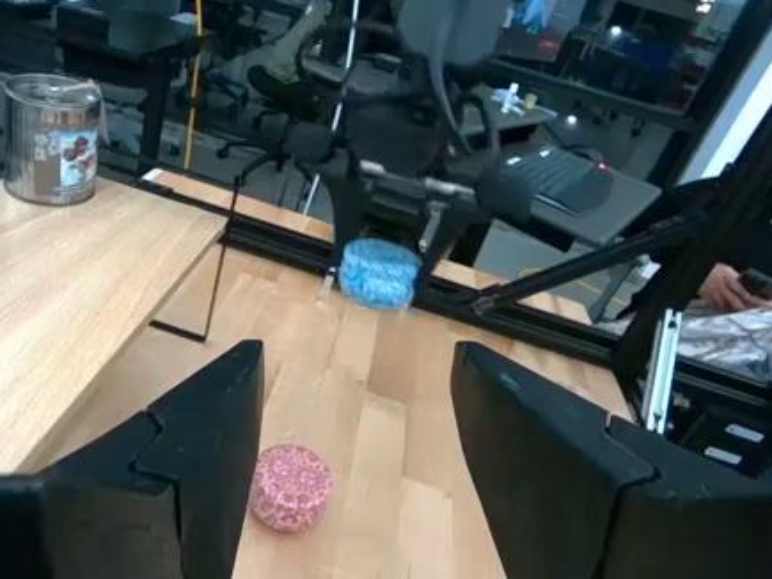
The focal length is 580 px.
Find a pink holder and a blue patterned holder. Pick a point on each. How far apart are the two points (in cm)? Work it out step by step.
Pink holder: pixel (291, 482), depth ≈ 44.1 cm
Blue patterned holder: pixel (378, 270), depth ≈ 42.8 cm
Difference in the image plane ≈ 17.5 cm
Depth difference = 44.1 - 42.8 = 1.3 cm
Total distance = √(difference in the image plane² + depth difference²) = √(17.5² + 1.3²) = 17.5 cm
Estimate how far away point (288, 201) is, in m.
3.021
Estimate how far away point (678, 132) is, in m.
3.404
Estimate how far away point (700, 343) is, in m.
0.895
